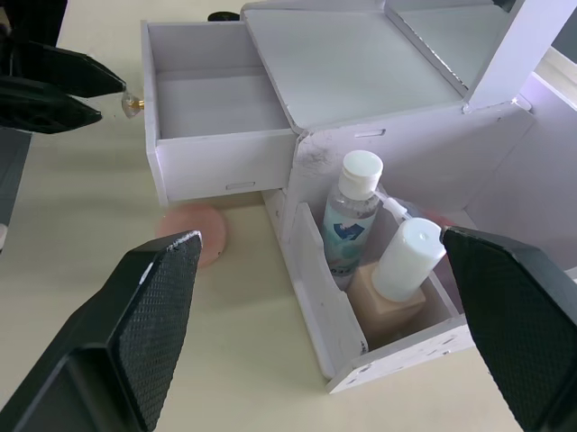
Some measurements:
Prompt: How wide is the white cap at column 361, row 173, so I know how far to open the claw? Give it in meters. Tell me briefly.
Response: It measures about 0.020 metres.

